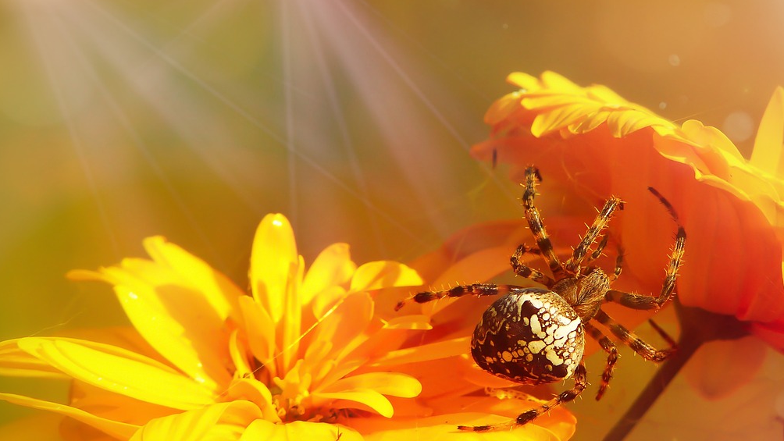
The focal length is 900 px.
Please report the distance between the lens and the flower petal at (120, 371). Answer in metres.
0.069 m.
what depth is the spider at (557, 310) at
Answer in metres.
0.086 m.
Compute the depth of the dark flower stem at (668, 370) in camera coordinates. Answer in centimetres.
7.6 cm.
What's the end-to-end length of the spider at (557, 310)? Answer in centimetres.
2.7 cm.
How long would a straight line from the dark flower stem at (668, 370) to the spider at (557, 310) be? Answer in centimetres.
1.4 cm.
